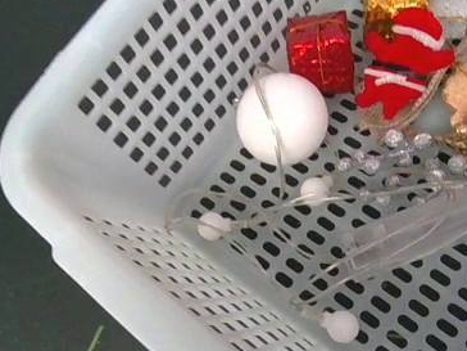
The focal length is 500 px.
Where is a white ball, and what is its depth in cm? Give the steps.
Position in the image: (281, 118)
Edges: (261, 161), (302, 77)
Size in the image = sqrt((302 - 261)^2 + (161 - 77)^2) = 93 px
Real size: about 4.8 cm
Depth = focal length * real size / size in the image = 500 * 4.8 / 93 = 25.8 cm
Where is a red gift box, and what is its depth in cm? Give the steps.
Position in the image: (320, 48)
Edges: (316, 16), (325, 94)
Size in the image = sqrt((325 - 316)^2 + (94 - 16)^2) = 79 px
Real size: about 4.1 cm
Depth = focal length * real size / size in the image = 500 * 4.1 / 79 = 25.9 cm
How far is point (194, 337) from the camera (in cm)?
17.1
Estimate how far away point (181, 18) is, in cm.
24.5
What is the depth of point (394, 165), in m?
0.27
